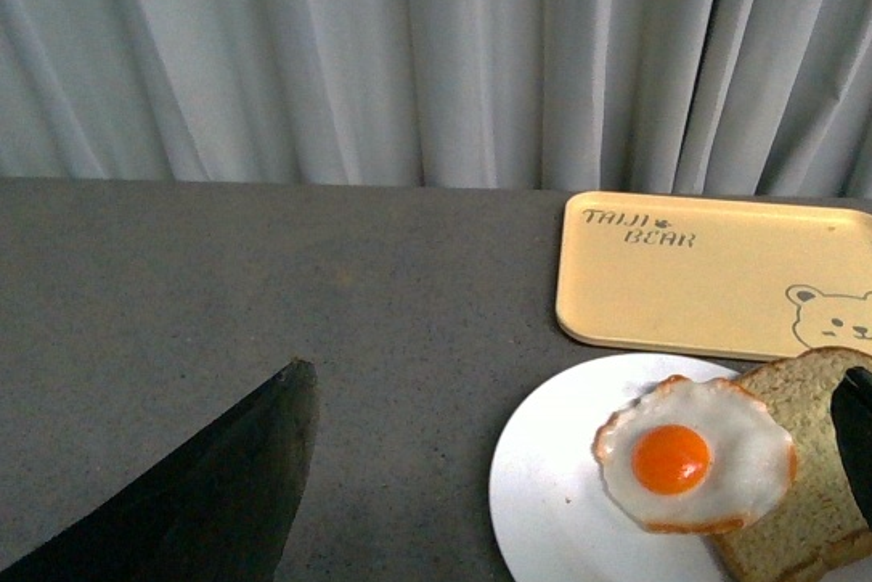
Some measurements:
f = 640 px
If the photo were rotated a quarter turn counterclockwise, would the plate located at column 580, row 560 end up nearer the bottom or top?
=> Top.
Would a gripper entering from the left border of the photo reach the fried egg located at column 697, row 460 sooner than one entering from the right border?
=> No.
